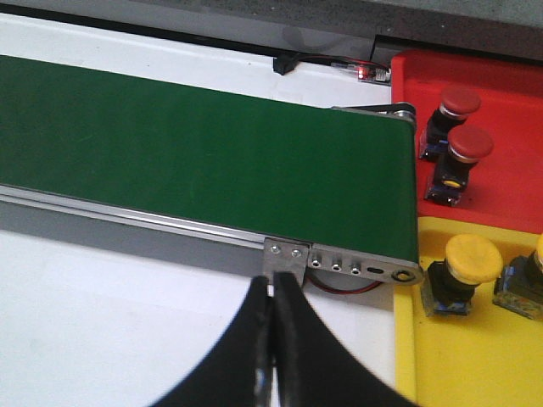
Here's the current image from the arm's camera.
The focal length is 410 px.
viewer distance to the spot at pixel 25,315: 33 cm
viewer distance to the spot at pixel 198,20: 55 cm
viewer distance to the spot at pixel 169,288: 35 cm
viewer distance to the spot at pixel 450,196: 40 cm
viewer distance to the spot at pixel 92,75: 40 cm
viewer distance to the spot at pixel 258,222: 31 cm
